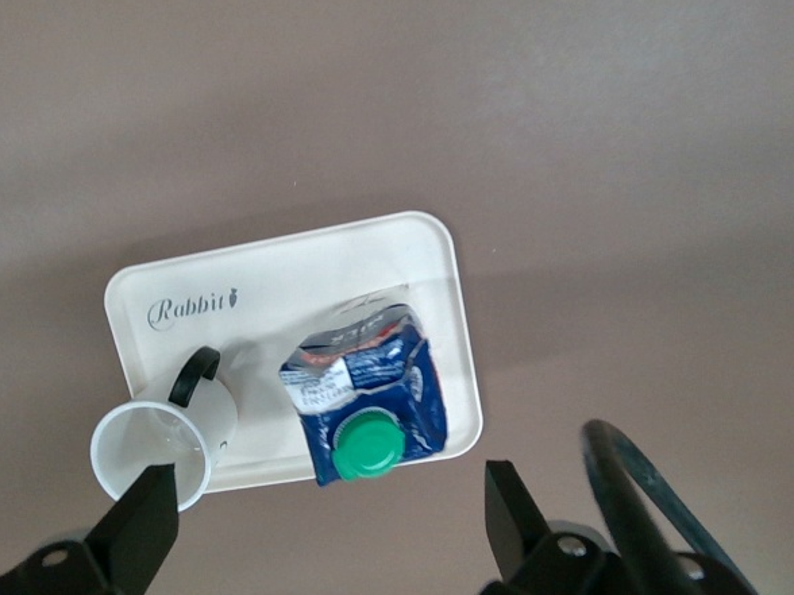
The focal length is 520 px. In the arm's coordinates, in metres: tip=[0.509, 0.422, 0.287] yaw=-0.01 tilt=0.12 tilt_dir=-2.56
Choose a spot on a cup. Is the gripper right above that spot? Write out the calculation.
Cup: pixel (150, 439)
Going straight down, the gripper lands at: (360, 366)
Error right in the picture ≈ -0.205 m
Error up in the picture ≈ -0.132 m
Picture right, in the arm's axes = (cos(yaw), sin(yaw)) = (cos(-0.01), sin(-0.01)) = (1.000, -0.010)
Picture up, in the arm's axes = (-sin(yaw), cos(yaw)) = (0.010, 1.000)
Move = error right · picture right + error up · picture up = -0.205 · (1.000, -0.010) + (-0.132) · (0.010, 1.000) = (-0.206, -0.130) m
Target = tip + move = (0.509, 0.422) + (-0.206, -0.130) = (0.303, 0.292) m
Distance to move = √((-0.206)² + (-0.130)²) = 0.244 m
Lined up (within 0.02 m)? 0.244 ≥ 0.02, so no
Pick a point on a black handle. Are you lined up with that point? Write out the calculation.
Black handle: pixel (204, 359)
Going straight down, the gripper lands at: (360, 366)
Error right in the picture ≈ -0.139 m
Error up in the picture ≈ -0.048 m
Picture right, in the arm's axes = (cos(yaw), sin(yaw)) = (cos(-0.01), sin(-0.01)) = (1.000, -0.010)
Picture up, in the arm's axes = (-sin(yaw), cos(yaw)) = (0.010, 1.000)
Move = error right · picture right + error up · picture up = -0.139 · (1.000, -0.010) + (-0.048) · (0.010, 1.000) = (-0.139, -0.047) m
Target = tip + move = (0.509, 0.422) + (-0.139, -0.047) = (0.370, 0.375) m
Distance to move = √((-0.139)² + (-0.047)²) = 0.147 m
Lined up (within 0.02 m)? 0.147 ≥ 0.02, so no
